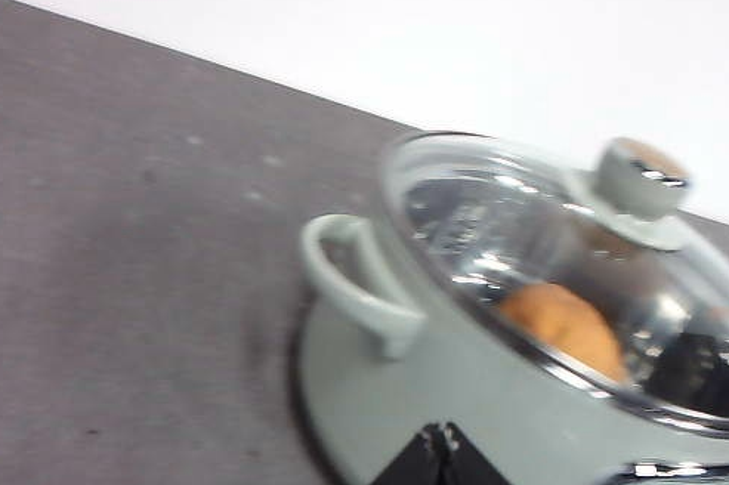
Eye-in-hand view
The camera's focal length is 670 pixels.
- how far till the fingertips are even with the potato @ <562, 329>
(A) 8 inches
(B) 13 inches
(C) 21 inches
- A
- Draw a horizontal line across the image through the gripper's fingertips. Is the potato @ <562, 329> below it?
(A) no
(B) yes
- A
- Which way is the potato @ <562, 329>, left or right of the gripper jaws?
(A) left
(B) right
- B
